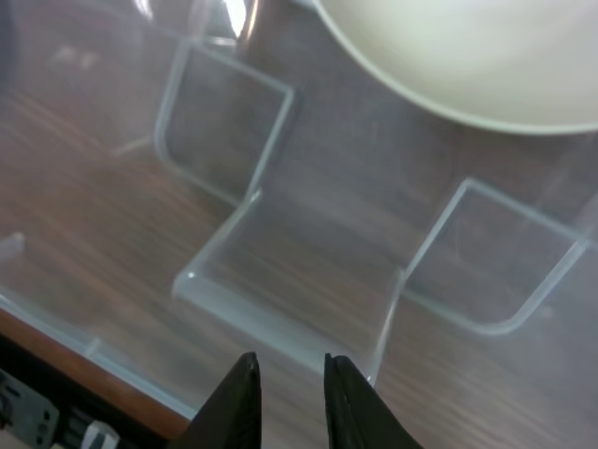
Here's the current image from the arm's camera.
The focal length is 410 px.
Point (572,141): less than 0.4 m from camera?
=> yes
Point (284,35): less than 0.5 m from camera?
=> yes
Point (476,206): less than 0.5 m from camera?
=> yes
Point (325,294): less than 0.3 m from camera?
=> yes
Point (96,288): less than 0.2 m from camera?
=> no
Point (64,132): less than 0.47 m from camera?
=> yes
